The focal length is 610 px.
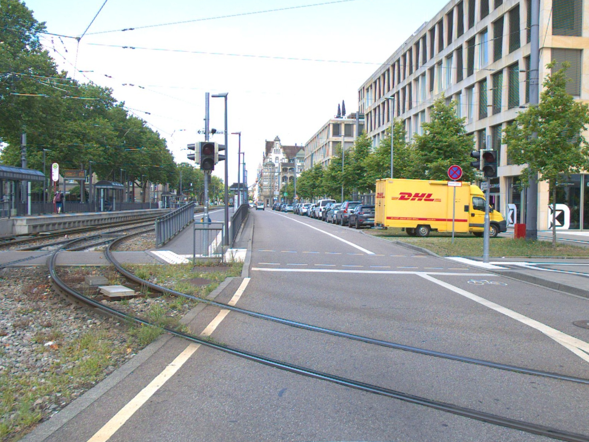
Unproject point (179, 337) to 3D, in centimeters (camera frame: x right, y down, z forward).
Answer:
(-120, 116, 650)

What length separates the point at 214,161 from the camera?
1691 centimetres

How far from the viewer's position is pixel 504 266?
14.4 meters

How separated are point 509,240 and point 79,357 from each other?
66.0 feet

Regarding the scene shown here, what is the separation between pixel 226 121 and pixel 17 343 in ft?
46.8

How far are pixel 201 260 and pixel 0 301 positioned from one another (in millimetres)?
5688

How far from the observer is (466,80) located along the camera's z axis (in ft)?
166

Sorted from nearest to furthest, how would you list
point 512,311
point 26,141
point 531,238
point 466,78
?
1. point 512,311
2. point 531,238
3. point 466,78
4. point 26,141

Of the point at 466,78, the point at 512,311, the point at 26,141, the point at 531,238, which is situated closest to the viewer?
the point at 512,311

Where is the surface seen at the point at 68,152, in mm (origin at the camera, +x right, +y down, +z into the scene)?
(-27142, -7838, 75224)

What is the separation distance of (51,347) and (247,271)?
18.4 ft

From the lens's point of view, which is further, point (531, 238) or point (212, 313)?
point (531, 238)

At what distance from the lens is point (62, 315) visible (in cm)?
790

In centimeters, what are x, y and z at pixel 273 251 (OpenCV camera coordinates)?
(-56, 78, 1663)

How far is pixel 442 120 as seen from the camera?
36.0 metres

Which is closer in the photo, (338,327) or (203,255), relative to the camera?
(338,327)

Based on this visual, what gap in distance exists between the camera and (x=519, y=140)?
22.6m

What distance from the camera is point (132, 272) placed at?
1301cm

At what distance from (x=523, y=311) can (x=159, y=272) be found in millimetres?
7623

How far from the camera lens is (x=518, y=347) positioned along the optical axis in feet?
20.0

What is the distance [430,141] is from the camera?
3633 cm

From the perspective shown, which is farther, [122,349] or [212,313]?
[212,313]

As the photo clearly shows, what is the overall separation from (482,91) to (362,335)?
1778 inches
